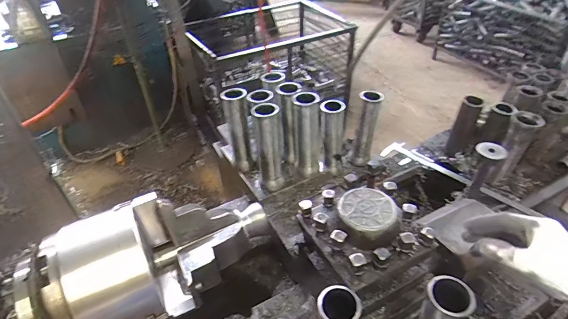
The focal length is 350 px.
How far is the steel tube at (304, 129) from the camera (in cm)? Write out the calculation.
Edges: (306, 91), (306, 177)
Real size ≈ 18.9 cm
Size in pixels = 177 - 91 = 86 px
Depth = focal length * real size / size in pixels = 350 * 18.9 / 86 = 76.9 cm
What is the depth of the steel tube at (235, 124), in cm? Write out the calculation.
Edges: (236, 87), (240, 170)
Real size ≈ 18.9 cm
Size in pixels = sqrt((240 - 236)^2 + (170 - 87)^2) = 83 px
Depth = focal length * real size / size in pixels = 350 * 18.9 / 83 = 79.7 cm
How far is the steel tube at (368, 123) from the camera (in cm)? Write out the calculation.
Edges: (372, 90), (364, 165)
Real size ≈ 18.6 cm
Size in pixels = sqrt((372 - 364)^2 + (165 - 90)^2) = 75 px
Depth = focal length * real size / size in pixels = 350 * 18.6 / 75 = 86.8 cm
